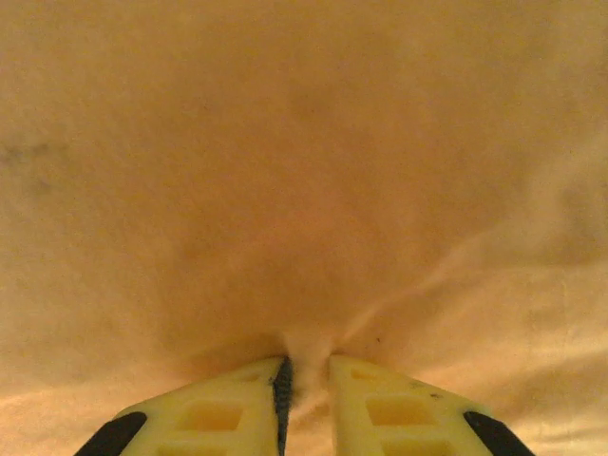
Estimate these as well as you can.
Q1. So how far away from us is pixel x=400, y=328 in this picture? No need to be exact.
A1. Its depth is about 9 cm.

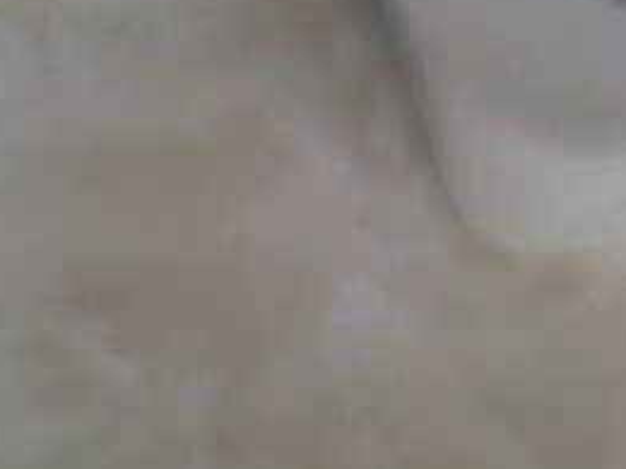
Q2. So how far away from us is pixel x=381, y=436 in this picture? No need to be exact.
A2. Its depth is about 18 cm.

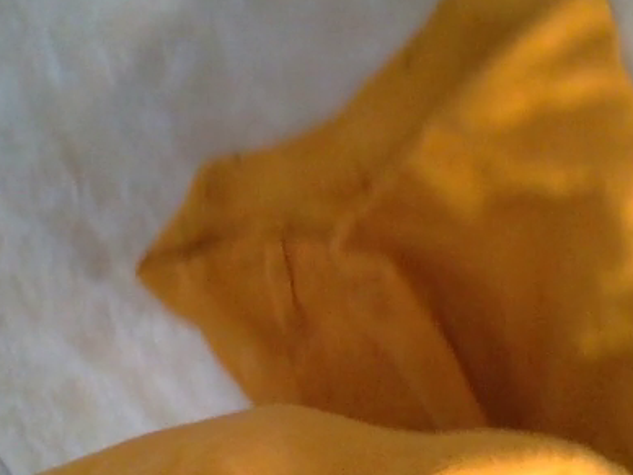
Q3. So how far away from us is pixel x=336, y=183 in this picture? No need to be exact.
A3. Its depth is about 23 cm.

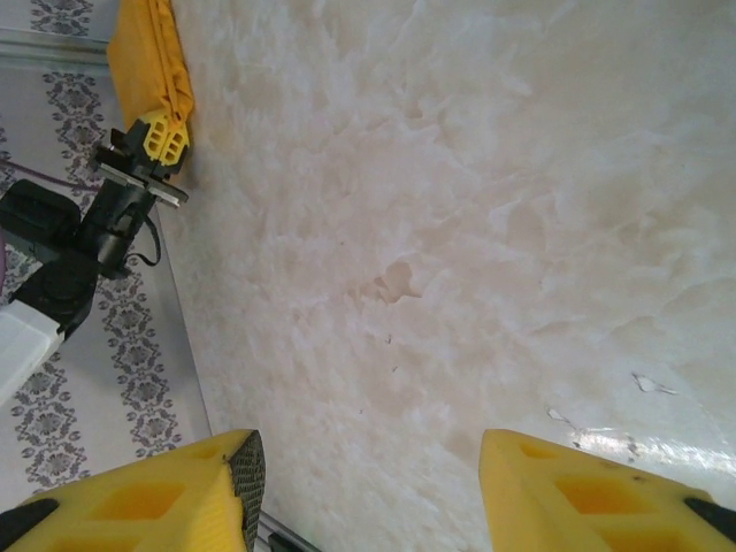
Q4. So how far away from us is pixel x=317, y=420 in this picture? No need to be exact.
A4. Its depth is about 44 cm.

